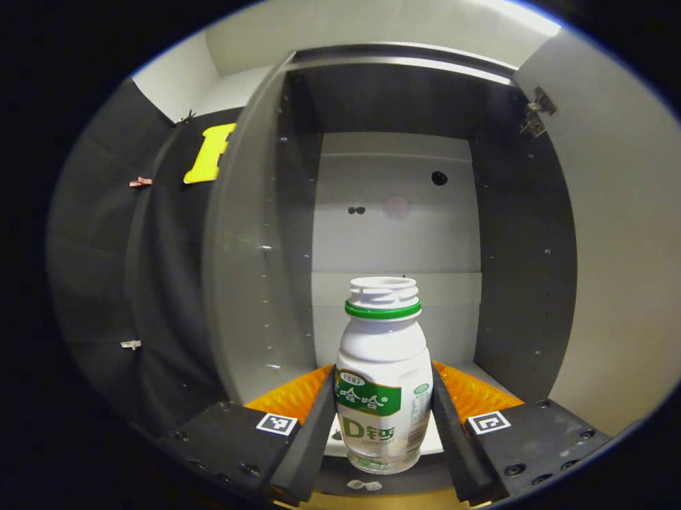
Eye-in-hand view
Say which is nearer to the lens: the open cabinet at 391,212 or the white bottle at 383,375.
white bottle
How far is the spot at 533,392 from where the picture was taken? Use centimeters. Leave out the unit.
17.1
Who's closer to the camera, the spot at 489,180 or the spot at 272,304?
spot at 272,304
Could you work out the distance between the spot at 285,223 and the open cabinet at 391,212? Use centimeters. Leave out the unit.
23.2
